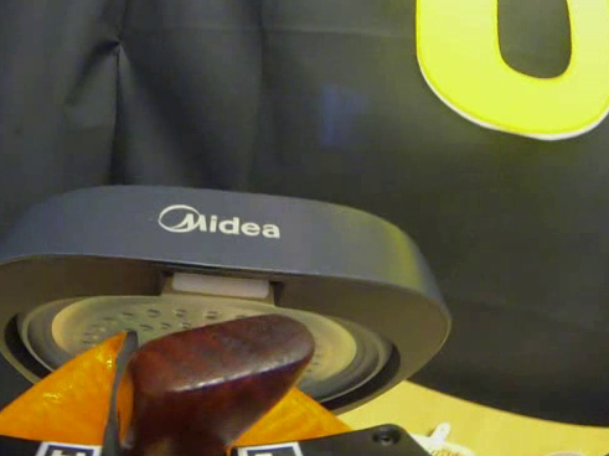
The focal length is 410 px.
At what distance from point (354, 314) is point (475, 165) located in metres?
0.442

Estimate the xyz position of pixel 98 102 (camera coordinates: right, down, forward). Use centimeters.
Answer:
(-43.5, -30.9, 74.0)

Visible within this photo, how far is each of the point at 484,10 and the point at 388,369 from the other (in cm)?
49.0

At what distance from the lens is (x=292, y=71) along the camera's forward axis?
1.891ft

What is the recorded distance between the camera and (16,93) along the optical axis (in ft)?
2.046

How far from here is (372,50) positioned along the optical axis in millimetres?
513

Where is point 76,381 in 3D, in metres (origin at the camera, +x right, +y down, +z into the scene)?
(-0.062, 0.055, 0.097)

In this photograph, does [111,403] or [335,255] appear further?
[335,255]

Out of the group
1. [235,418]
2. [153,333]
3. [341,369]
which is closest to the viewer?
[235,418]

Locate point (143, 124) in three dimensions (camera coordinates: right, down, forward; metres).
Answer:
(-0.320, -0.237, 0.734)

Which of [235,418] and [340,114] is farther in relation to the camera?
[340,114]

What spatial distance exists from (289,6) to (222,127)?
0.867 ft

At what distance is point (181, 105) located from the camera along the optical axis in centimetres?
69.3

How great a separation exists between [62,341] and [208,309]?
98 millimetres

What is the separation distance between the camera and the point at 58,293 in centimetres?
12.0

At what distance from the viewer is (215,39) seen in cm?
62.7

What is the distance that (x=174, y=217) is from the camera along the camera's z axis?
119mm

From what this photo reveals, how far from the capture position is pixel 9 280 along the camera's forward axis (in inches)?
4.48

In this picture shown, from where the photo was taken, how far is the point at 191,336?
0.257 feet

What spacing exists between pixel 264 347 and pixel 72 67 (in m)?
0.889

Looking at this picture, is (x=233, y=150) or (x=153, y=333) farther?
(x=233, y=150)

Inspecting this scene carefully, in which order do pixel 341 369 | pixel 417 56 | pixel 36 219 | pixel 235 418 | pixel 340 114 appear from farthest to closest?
pixel 340 114
pixel 417 56
pixel 341 369
pixel 36 219
pixel 235 418

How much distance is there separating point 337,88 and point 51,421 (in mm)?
566
